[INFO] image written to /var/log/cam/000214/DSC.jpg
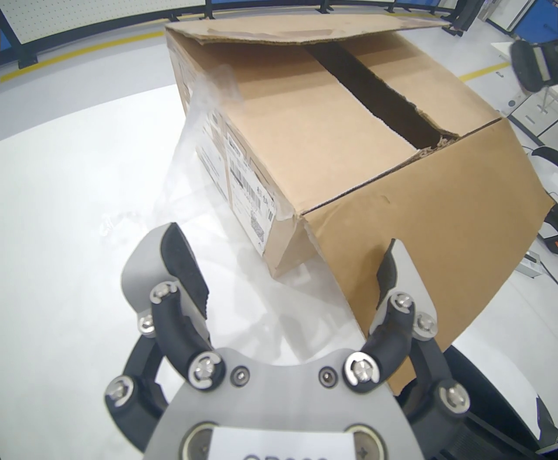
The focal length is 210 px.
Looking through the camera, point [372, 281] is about 119 mm away.
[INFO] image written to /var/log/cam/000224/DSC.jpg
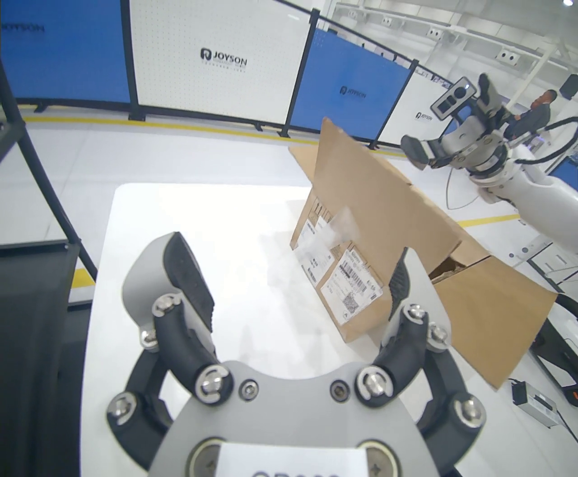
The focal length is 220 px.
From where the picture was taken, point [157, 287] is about 78 mm away.
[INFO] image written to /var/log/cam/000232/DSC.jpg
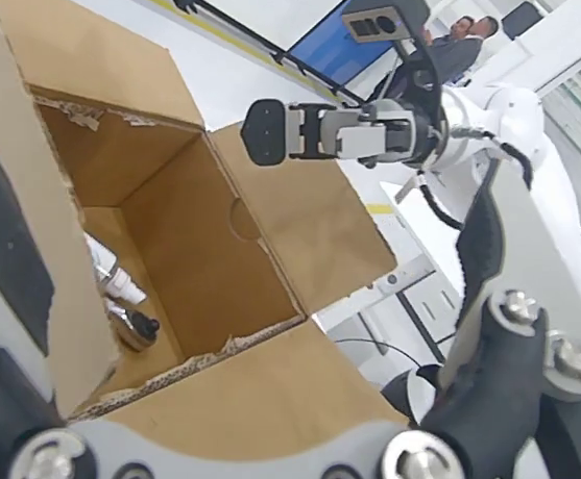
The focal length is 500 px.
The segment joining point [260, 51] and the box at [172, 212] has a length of 4149 mm.
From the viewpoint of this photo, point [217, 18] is 3633 mm away.
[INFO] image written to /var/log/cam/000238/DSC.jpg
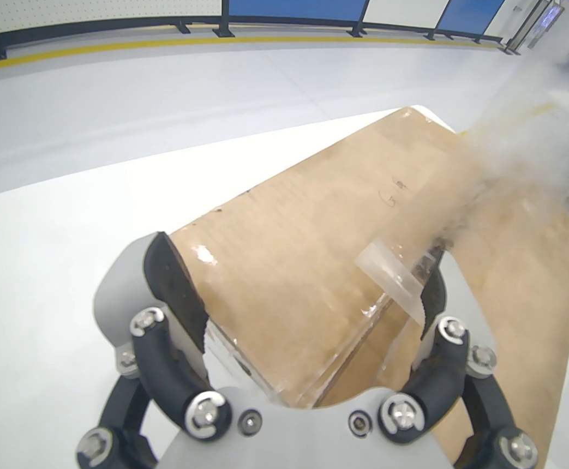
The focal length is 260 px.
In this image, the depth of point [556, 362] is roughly 145 mm.
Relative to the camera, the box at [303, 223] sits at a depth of 172 mm.
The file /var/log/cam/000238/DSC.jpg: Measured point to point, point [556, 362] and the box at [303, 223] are 193 mm apart.
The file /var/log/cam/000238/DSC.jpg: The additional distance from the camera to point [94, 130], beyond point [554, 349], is 1143 mm.
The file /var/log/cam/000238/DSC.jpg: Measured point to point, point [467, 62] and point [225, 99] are 3419 mm apart.
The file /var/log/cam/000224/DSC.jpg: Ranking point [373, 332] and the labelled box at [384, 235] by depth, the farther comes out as point [373, 332].
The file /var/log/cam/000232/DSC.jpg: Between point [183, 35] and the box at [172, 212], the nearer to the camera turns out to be the box at [172, 212].
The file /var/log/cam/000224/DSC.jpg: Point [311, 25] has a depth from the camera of 1907 mm.
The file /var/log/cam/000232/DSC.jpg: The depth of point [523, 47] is 6204 mm.
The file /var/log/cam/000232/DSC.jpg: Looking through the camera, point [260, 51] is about 4350 mm away.
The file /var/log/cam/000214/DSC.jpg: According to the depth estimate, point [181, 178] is 301 mm from the camera.
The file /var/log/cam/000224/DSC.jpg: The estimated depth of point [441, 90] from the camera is 3035 mm.
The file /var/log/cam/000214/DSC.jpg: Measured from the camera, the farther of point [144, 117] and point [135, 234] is point [144, 117].
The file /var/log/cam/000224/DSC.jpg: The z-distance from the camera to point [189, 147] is 1848 mm.
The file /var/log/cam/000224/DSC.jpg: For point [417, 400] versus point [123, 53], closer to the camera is point [417, 400].
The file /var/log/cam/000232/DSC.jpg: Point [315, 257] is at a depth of 505 mm.
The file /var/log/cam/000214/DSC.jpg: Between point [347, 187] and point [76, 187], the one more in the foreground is point [347, 187].
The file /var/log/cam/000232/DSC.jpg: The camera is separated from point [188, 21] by 3244 mm.
